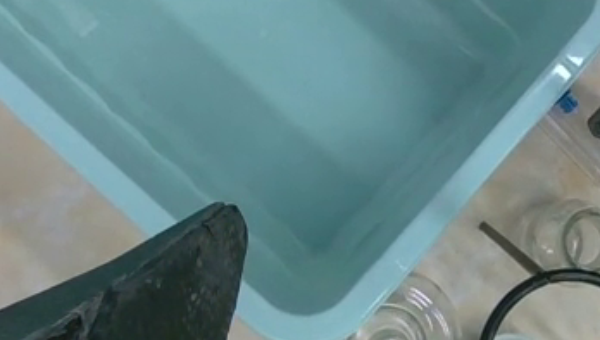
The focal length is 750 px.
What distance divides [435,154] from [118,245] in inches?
7.20

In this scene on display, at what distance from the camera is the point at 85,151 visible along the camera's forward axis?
29.9cm

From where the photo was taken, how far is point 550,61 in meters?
0.299

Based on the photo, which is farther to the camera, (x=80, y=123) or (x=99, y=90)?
(x=99, y=90)

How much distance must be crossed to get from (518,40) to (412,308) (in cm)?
16.0

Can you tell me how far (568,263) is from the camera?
351 millimetres

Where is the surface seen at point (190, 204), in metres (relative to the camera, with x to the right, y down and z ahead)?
(-0.048, 0.015, 0.360)

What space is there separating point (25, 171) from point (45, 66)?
0.286ft

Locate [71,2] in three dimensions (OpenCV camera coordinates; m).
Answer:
(-0.127, -0.096, 0.454)

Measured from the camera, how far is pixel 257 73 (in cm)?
44.6

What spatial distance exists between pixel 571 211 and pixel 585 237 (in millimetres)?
31

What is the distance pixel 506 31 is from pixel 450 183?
0.487ft

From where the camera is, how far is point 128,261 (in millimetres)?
119

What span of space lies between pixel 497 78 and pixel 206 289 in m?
0.323

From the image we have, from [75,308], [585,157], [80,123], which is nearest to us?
[75,308]

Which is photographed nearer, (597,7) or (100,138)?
(597,7)

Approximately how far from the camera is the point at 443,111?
43.6 centimetres

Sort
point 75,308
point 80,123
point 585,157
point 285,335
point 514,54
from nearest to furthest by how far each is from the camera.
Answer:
point 75,308, point 285,335, point 80,123, point 514,54, point 585,157

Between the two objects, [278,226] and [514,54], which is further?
[278,226]

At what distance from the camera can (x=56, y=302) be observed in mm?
103

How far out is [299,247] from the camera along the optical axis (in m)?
0.429

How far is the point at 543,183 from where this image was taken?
432mm

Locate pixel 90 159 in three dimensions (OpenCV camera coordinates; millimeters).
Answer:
(-76, -4, 299)
